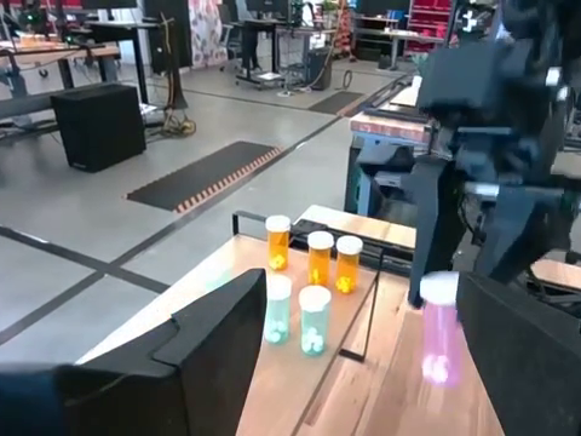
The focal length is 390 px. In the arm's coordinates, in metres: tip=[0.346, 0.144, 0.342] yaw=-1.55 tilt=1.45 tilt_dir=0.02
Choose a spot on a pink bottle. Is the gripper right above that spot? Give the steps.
Pink bottle: pixel (439, 343)
Spot straight below the gripper: below the picture
Error right in the picture ≈ 0.048 m
Error up in the picture ≈ 0.064 m
Picture right, in the arm's axes = (cos(yaw), sin(yaw)) = (cos(-1.55), sin(-1.55)) = (0.021, -1.000)
Picture up, in the arm's axes = (-sin(yaw), cos(yaw)) = (1.000, 0.021)
Move = error right · picture right + error up · picture up = 0.048 · (0.021, -1.000) + 0.064 · (1.000, 0.021) = (0.065, -0.047) m
Goal = tip + move = (0.346, 0.144) + (0.065, -0.047) = (0.411, 0.097) m
Length of the move = √(0.065² + (-0.047)²) = 0.080 m
Lined up (within 0.02 m)? 0.080 ≥ 0.02, so no
